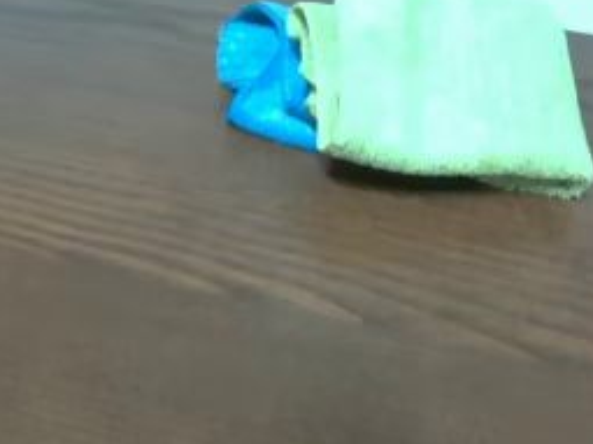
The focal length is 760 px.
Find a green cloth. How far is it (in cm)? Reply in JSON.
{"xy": [436, 68], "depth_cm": 38.1}
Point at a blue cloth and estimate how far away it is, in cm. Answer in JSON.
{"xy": [259, 75], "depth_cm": 42.4}
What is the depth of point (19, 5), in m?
0.528
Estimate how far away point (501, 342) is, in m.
0.323
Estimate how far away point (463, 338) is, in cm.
32.4
